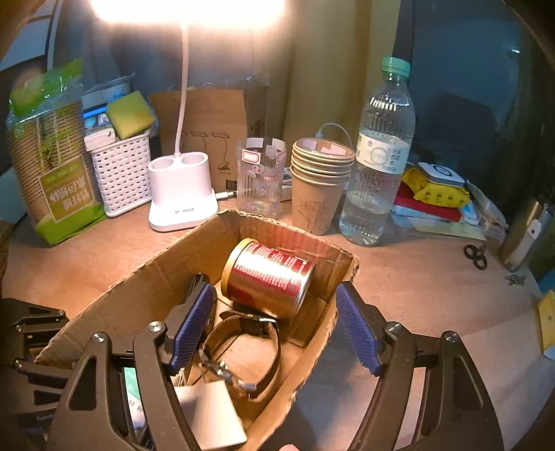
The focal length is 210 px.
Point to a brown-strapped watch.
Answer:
[242, 347]

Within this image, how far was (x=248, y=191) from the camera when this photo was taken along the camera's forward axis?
0.847 feet

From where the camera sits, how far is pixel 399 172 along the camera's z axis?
20.2 centimetres

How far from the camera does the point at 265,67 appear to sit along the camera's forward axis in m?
0.299

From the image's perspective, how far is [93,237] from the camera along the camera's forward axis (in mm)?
233

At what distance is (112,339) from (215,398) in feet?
0.212

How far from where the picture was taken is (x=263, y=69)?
30.1 cm

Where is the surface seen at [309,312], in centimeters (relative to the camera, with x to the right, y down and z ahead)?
(3.2, 7.8, 18.4)

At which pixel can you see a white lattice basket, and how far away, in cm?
(121,173), 24.8 cm

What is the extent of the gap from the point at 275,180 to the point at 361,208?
4.36 inches

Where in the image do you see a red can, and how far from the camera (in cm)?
(269, 278), 14.8 cm

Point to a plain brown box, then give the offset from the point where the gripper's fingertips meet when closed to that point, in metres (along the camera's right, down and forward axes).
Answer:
[138,295], offset (-0.101, 0.014, 0.000)

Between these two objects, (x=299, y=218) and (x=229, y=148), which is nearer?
(x=299, y=218)

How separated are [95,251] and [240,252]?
0.740 ft

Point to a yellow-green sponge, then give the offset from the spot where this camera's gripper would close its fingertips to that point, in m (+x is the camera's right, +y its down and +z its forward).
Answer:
(130, 115), offset (-0.203, -0.193, 0.089)

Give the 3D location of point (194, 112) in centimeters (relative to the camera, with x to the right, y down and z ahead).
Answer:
(-11.4, -16.2, 25.7)

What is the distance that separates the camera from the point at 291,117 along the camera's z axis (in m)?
0.361

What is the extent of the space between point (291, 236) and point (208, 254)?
2.96 inches

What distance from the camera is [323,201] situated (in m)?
0.240

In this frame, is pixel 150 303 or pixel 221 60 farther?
pixel 221 60

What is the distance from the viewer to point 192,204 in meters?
0.293
